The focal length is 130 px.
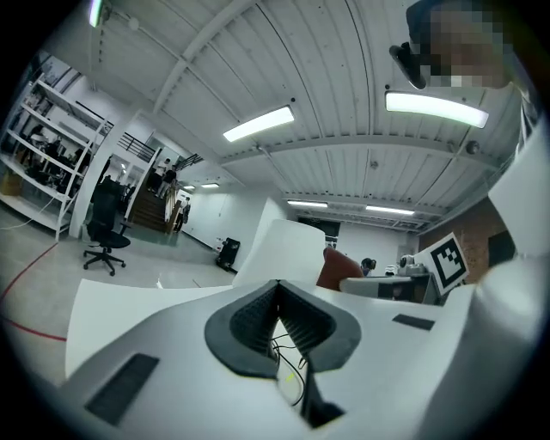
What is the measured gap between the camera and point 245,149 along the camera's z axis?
268.9 centimetres

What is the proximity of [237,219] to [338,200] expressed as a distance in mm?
3005

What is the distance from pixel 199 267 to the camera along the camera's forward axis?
275.4 cm

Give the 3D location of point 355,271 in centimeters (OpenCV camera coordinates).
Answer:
(12.1, 8.0, 17.0)

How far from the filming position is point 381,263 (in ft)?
11.032

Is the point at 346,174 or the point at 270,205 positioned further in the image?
the point at 270,205

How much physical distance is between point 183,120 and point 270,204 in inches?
119.37

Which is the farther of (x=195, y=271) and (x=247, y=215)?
(x=247, y=215)

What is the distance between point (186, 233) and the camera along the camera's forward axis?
16.497ft

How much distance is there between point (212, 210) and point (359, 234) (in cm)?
535.5

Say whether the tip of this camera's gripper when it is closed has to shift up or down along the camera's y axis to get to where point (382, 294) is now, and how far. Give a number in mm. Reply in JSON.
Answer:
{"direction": "down", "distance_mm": 44}

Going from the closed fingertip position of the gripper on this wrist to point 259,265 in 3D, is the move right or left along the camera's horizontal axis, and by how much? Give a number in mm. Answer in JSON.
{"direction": "left", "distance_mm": 39}

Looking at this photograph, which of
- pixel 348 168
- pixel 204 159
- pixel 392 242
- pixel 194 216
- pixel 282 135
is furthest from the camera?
pixel 194 216

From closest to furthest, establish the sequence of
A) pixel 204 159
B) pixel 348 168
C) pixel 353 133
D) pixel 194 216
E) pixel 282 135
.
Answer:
pixel 353 133
pixel 282 135
pixel 348 168
pixel 204 159
pixel 194 216

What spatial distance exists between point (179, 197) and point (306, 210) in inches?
208.04

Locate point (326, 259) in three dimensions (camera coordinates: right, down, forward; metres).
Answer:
(0.079, 0.063, 0.186)

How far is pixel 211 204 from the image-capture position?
477.9cm

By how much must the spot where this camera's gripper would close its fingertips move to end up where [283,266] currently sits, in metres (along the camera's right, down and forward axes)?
(0.006, 0.033, 0.115)

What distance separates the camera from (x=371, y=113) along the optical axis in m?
1.129

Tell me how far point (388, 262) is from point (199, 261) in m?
5.717

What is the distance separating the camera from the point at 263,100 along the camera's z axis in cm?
145.8

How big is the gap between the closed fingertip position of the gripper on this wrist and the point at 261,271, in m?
0.133

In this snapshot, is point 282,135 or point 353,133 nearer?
point 353,133

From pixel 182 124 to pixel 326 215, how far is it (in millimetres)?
4969

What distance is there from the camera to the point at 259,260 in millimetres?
244

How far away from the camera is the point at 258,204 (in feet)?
12.287

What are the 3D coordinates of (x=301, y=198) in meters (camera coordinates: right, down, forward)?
(0.804, -0.652, 3.932)
